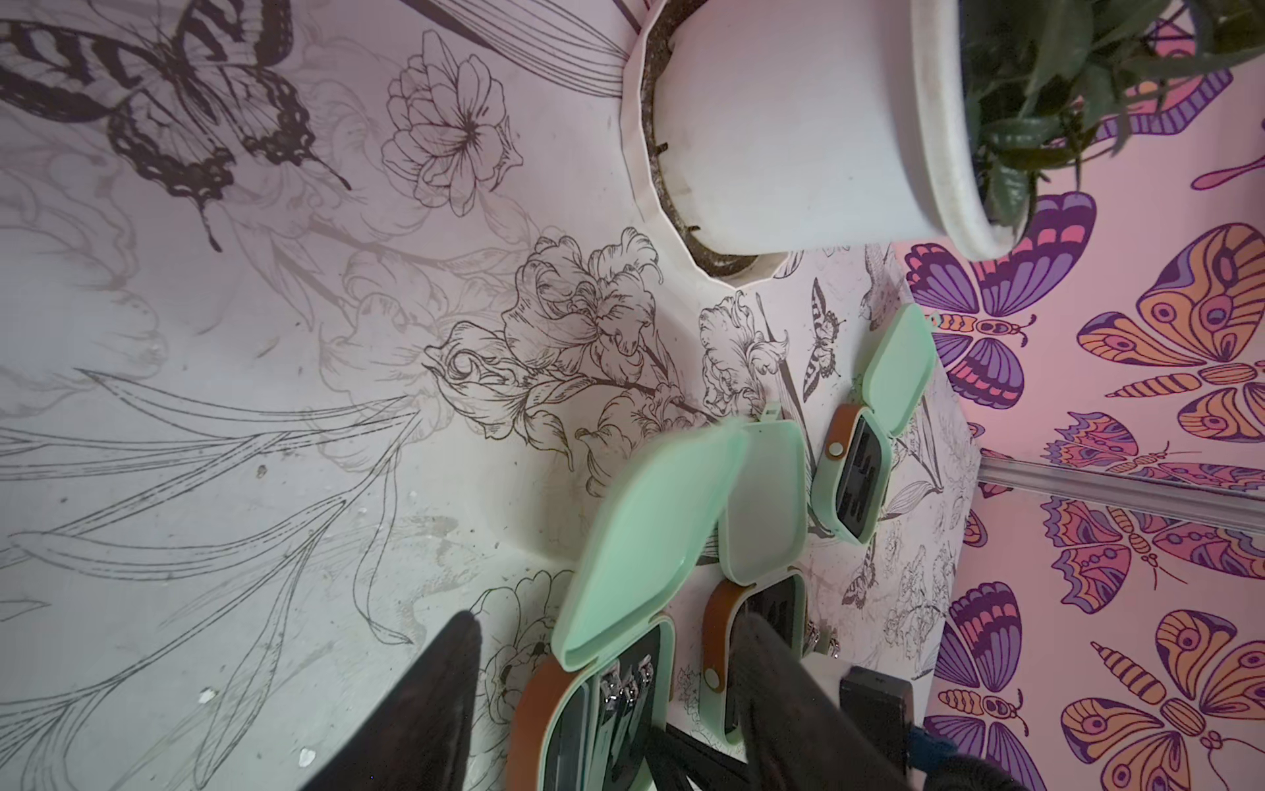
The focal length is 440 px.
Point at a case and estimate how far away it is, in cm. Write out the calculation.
Location: (845, 501)
Opposite edges: (832, 532), (915, 304)
Size in the image = √((915 − 832)² + (532 − 304)²) = 243 px
Real size ≈ 22.0 cm
Distance = focal length × real size / size in the image = 440 × 22.0 / 243 = 39.8 cm
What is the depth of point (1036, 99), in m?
0.15
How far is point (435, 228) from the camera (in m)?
0.18
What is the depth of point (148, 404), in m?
0.14
